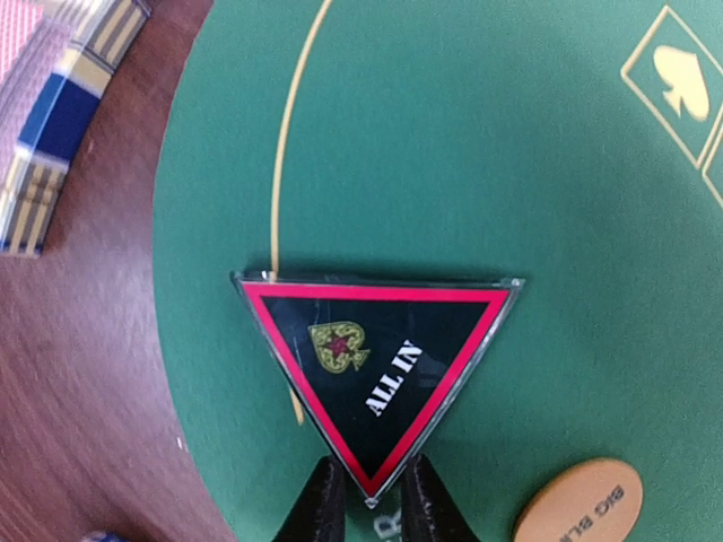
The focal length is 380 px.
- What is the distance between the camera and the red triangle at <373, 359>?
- roughly 8.7 centimetres
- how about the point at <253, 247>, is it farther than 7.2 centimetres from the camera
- yes
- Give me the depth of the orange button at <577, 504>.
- roughly 9.1 centimetres
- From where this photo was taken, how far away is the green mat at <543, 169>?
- roughly 9.4 centimetres
